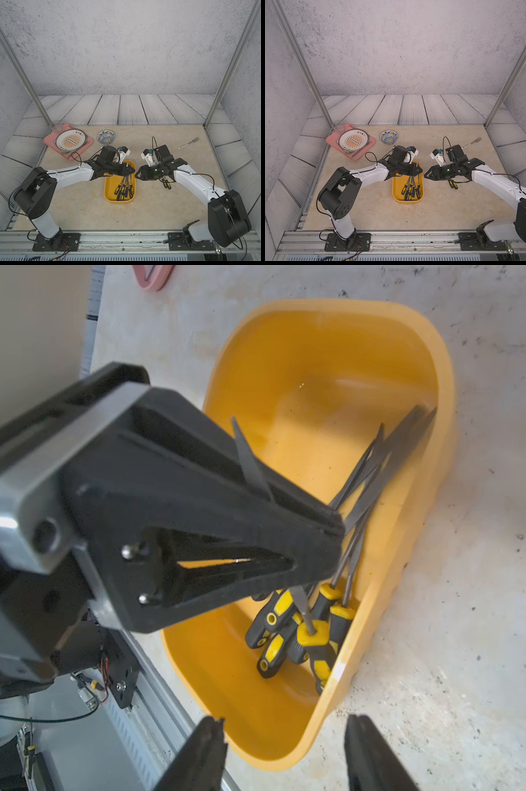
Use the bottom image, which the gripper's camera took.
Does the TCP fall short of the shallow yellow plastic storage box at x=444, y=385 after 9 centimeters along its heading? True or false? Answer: false
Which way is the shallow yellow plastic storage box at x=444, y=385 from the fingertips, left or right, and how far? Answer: right 6.1 centimeters
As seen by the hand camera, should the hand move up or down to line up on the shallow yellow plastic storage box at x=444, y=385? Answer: up
